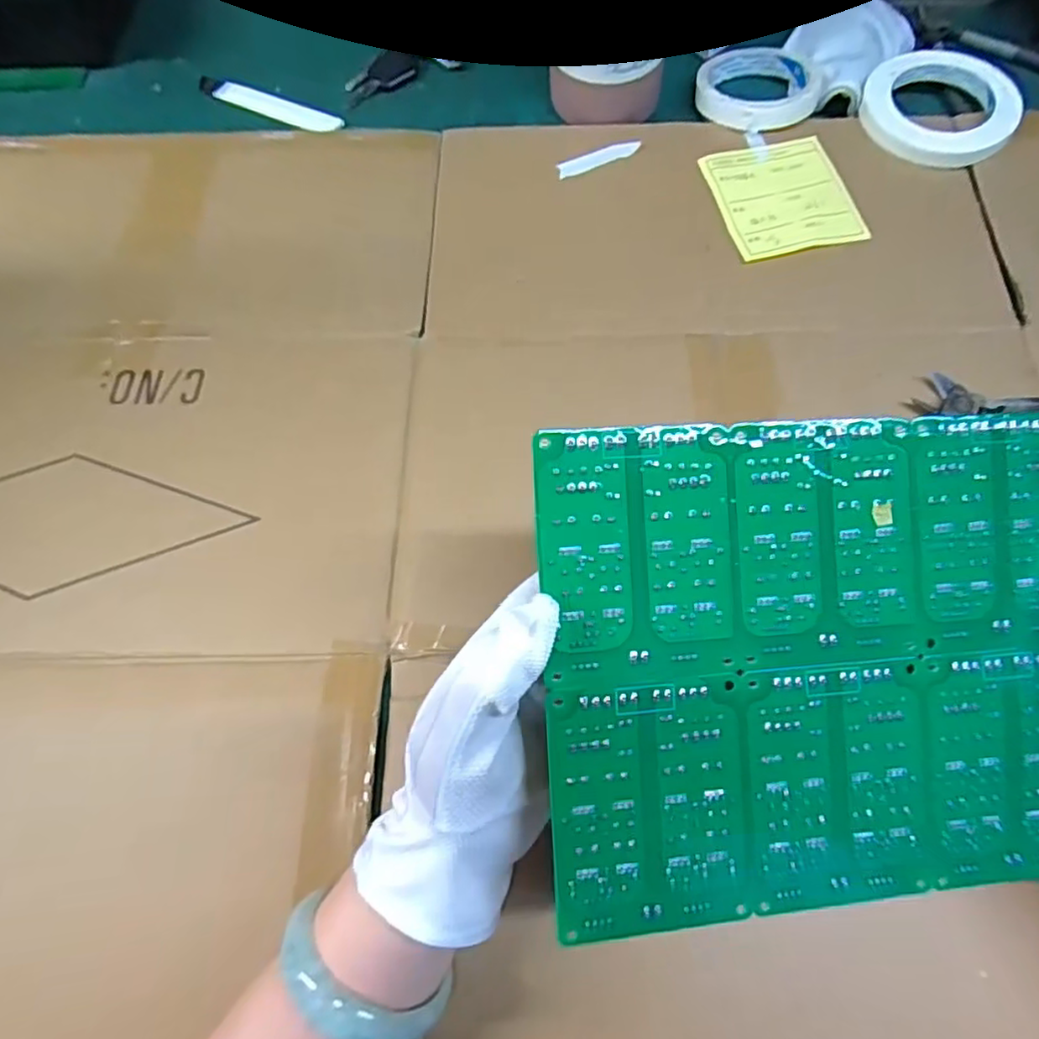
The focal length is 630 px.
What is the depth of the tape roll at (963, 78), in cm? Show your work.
Endpoints: (857, 111), (1023, 111)
True size ≈ 12.6 cm
Apparent size = 1023 - 857 = 166 px
Distance from the camera = focal length · true size / apparent size = 630 · 12.6 / 166 = 47.8 cm
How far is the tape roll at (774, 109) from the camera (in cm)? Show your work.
Endpoints: (694, 89), (822, 89)
True size ≈ 9.9 cm
Apparent size = 822 - 694 = 128 px
Distance from the camera = focal length · true size / apparent size = 630 · 9.9 / 128 = 48.7 cm
